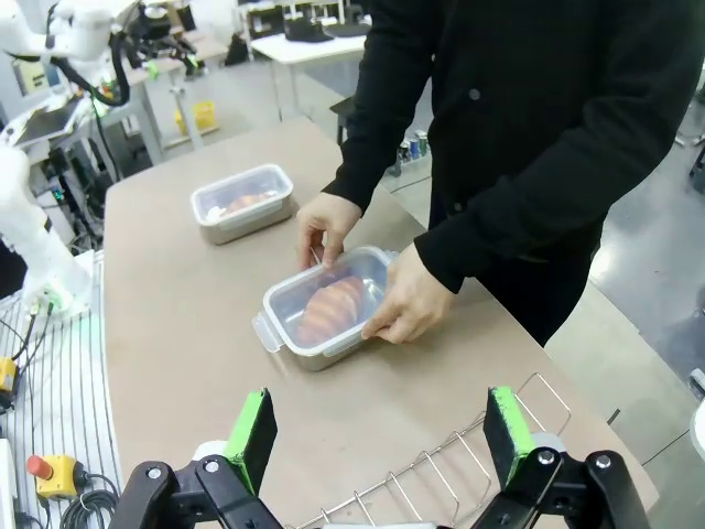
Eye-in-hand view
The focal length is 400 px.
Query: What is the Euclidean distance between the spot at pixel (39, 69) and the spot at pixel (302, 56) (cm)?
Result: About 206.3 cm apart.
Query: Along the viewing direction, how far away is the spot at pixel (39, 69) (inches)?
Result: 75.5 in or so.
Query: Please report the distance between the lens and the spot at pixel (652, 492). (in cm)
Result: Its depth is about 34.2 cm.
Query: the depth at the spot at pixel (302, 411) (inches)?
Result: I'd say 19.1 in.
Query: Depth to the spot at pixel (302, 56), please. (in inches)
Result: It's about 62.3 in away.
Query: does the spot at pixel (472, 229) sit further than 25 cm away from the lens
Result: Yes.
